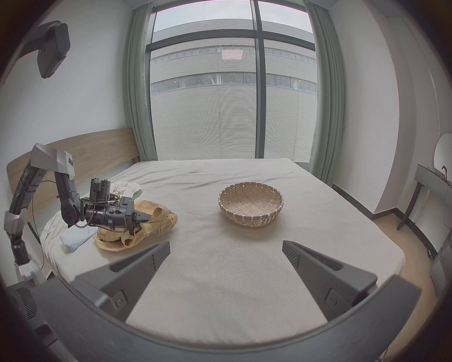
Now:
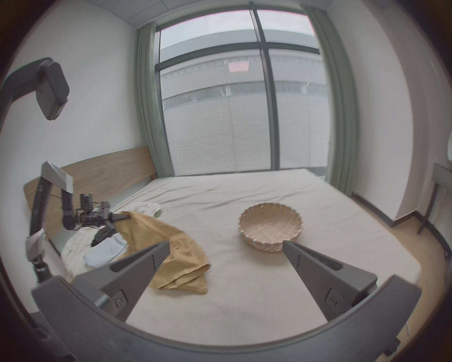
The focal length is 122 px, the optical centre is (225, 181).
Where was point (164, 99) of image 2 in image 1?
[152, 83]
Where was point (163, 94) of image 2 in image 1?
[152, 78]
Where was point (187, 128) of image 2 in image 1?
[174, 112]
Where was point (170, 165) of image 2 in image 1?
[153, 149]
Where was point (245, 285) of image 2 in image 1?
[224, 259]
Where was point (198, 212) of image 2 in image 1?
[179, 192]
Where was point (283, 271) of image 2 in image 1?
[263, 246]
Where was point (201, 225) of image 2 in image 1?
[181, 203]
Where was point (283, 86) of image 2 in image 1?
[275, 80]
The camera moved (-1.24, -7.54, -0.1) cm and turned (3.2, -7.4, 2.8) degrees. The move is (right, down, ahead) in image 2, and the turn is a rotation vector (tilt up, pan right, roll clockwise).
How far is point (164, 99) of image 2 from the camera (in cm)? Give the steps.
Match in image 1: (152, 83)
Lens distortion: too large to triangulate
Depth ≈ 136.8 cm
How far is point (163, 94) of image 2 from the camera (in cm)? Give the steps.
Match in image 1: (152, 78)
Lens distortion: too large to triangulate
Depth ≈ 135.2 cm
